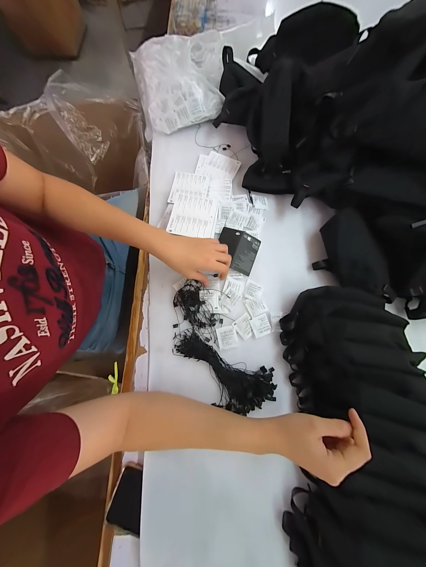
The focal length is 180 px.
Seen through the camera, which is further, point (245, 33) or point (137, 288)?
point (245, 33)

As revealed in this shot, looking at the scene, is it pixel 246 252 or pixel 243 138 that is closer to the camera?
pixel 246 252

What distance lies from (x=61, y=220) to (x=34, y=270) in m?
0.12

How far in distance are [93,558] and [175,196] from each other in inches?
43.57

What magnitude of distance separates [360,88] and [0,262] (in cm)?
62.4

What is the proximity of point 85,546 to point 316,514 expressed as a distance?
83.7 cm

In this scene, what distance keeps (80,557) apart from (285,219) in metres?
1.19

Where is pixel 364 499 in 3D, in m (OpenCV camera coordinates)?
(0.202, 0.289, 0.245)

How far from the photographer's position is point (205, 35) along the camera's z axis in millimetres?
575

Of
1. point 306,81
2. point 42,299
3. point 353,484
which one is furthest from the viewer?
point 306,81

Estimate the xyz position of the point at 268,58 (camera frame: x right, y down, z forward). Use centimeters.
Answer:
(15.9, -64.6, 52.8)

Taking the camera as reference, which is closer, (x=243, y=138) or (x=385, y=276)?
(x=385, y=276)

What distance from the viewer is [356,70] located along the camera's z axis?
0.35m

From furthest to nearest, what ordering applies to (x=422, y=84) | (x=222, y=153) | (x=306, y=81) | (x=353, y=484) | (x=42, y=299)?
(x=222, y=153) → (x=306, y=81) → (x=422, y=84) → (x=353, y=484) → (x=42, y=299)

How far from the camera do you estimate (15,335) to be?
0.611ft

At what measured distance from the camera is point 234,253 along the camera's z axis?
0.41 m

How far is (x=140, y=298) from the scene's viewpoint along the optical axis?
1.283 ft

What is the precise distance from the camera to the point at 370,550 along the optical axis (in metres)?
0.23

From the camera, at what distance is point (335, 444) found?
0.24 m

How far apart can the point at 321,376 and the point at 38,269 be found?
44.1cm

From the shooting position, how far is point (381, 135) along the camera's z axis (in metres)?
0.35

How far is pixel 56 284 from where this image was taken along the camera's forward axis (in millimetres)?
237

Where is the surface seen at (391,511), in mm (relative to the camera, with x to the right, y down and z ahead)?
(230, 295, 237)
